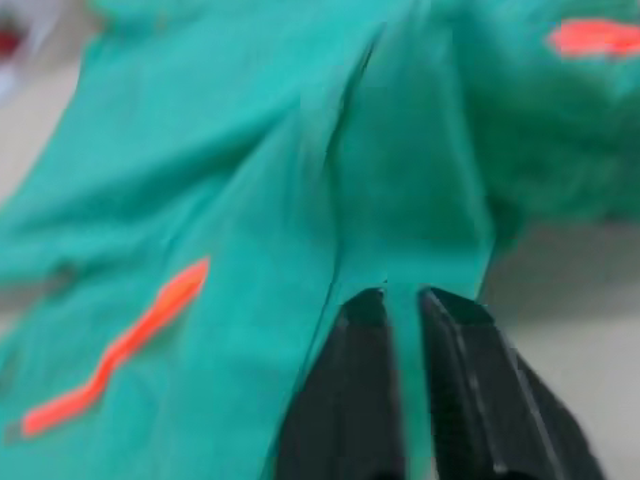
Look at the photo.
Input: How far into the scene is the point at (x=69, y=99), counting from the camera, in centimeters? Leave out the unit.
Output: 44.8
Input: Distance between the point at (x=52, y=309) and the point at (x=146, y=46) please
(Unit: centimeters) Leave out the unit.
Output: 22.1
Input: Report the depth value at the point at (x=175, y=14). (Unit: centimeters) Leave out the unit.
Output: 38.6
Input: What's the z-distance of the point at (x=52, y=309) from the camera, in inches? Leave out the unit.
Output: 9.6
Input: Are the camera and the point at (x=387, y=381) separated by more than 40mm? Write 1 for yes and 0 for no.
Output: 1
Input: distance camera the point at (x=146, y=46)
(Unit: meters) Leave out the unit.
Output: 0.388
